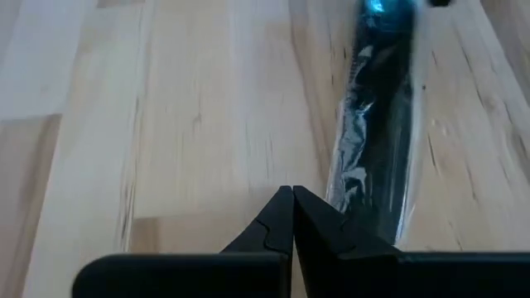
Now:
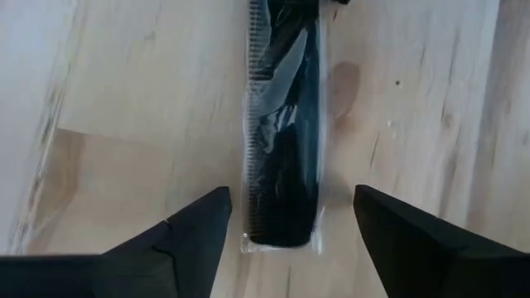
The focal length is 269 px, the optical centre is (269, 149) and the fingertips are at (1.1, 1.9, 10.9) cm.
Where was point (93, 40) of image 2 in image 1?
[152, 136]
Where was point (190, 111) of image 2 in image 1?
[246, 168]
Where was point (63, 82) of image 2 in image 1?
[133, 177]
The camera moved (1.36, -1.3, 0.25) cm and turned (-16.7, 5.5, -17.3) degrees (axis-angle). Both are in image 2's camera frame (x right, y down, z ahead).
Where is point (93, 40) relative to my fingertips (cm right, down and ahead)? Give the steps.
Same point in image 1: (152, 136)
Lens distortion: small
Without the rotation = (152, 136) rotated by (16.7, -5.5, 17.3) degrees = (132, 8)
Parallax in x = 132 − 93 = 39 px
Pixels from centre = 132 − 269 = -137 px
Depth = (focal length × move right − pixels from centre × move ahead) / parallax = (269 × 1.36 − (-137) × 0.25) / 39 = (365.84 − (-34.25)) / 39 = 400.09 / 39 = 10.3 cm
Right of the camera = (x − centre x) × depth / focal length = (93 − 269) × 10.3 / 269 = -6.7 cm
Down from the camera = (y − centre y) × depth / focal length = (40 − 149) × 10.3 / 269 = -4.2 cm
From the fingertips = (right, down, depth) − fingertips = (-6.7, -4.2, 10.3) − (1.1, 1.9, 10.9) = (-7.8, -6.1, -0.6) cm
Is that point where the fingertips would close? no
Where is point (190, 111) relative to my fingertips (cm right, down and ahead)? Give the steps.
Same point in image 1: (246, 168)
Lens distortion: small
Without the rotation = (246, 168) rotated by (16.7, -5.5, 17.3) degrees = (226, 77)
Parallax in x = 226 − 190 = 36 px
Pixels from centre = 226 − 269 = -43 px
Depth = (focal length × move right − pixels from centre × move ahead) / parallax = (269 × 1.36 − (-43) × 0.25) / 36 = (365.84 − (-10.75)) / 36 = 376.59 / 36 = 10.5 cm
Right of the camera = (x − centre x) × depth / focal length = (190 − 269) × 10.5 / 269 = -3.1 cm
Down from the camera = (y − centre y) × depth / focal length = (111 − 149) × 10.5 / 269 = -1.5 cm
From the fingertips = (right, down, depth) − fingertips = (-3.1, -1.5, 10.5) − (1.1, 1.9, 10.9) = (-4.2, -3.4, -0.4) cm
Is that point where the fingertips would close? no
